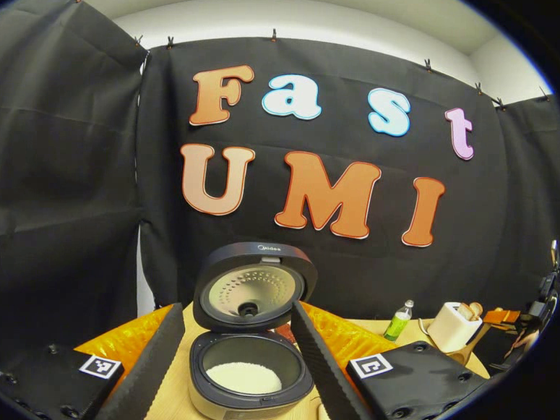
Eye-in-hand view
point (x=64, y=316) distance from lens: 46 cm.
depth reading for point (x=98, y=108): 61 cm.
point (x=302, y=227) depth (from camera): 88 cm.
